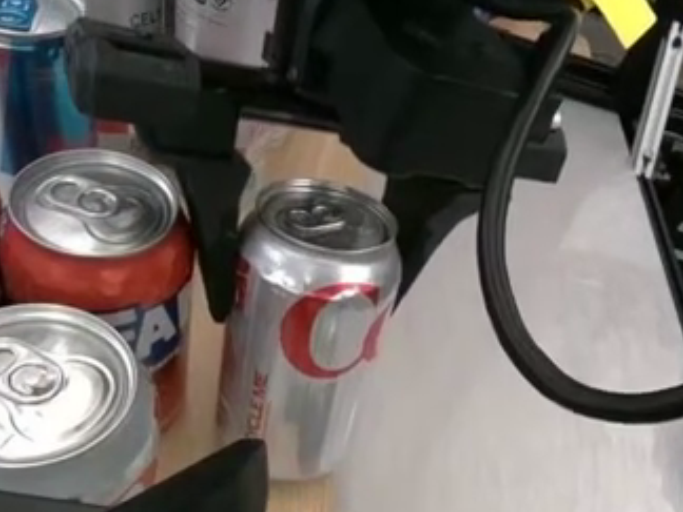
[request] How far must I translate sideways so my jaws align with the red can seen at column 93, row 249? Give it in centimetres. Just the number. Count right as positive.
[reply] -11.3
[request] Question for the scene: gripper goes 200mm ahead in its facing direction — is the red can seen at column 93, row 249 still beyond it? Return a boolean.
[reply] False
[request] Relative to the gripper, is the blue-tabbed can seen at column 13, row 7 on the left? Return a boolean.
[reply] True
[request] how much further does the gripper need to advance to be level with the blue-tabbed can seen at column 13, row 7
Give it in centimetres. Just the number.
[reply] 19.7
